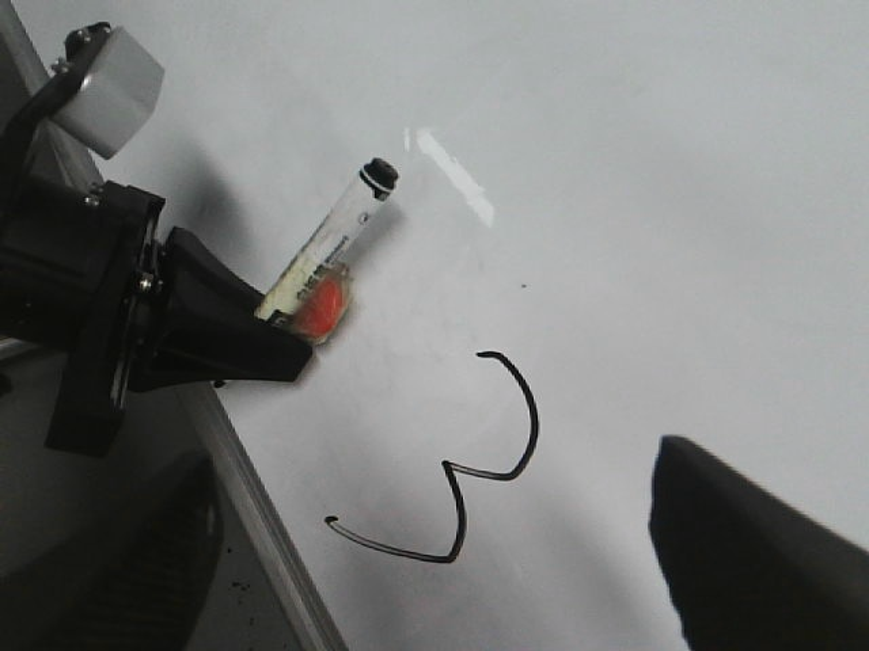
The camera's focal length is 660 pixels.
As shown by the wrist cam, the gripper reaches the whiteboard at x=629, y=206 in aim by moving up.
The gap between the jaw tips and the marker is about 19 cm.
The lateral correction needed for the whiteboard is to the right.
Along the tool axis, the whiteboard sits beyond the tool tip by 16 cm.
